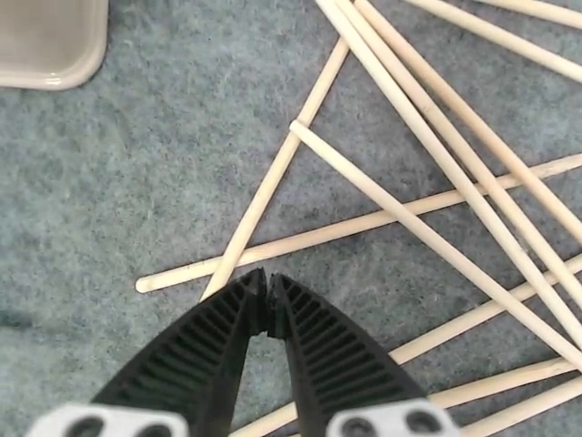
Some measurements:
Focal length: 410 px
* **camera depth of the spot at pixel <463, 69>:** 18 cm
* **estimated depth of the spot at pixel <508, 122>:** 17 cm
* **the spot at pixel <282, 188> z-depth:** 16 cm
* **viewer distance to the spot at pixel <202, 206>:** 16 cm
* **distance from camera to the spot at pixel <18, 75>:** 15 cm
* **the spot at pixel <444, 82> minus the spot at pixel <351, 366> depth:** 8 cm
